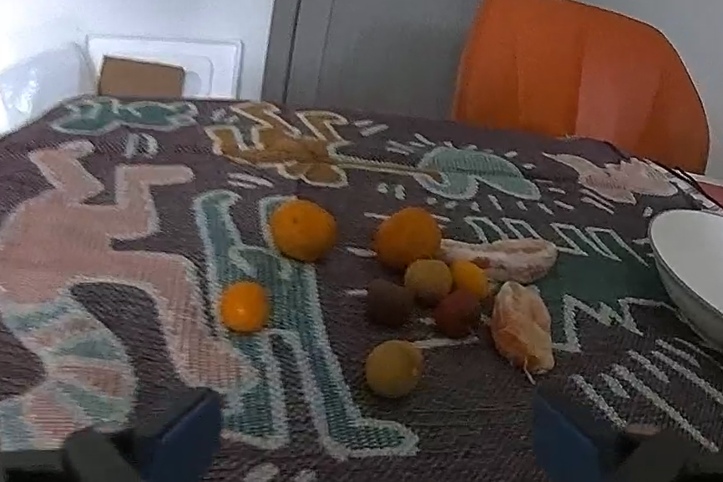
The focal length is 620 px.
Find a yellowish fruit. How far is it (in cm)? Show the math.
Pixel: (392, 368)
Edges: (365, 369), (422, 369)
Span in the image = 422 − 365 = 57 px
Real span ≈ 2.5 cm
Depth = focal length × real span ÷ span in the image = 620 × 2.5 ÷ 57 = 27.2 cm
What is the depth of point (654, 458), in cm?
8.5
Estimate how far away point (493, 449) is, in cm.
25.9
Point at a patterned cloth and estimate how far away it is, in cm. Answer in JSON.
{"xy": [53, 296], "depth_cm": 28.4}
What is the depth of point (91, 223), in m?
0.350
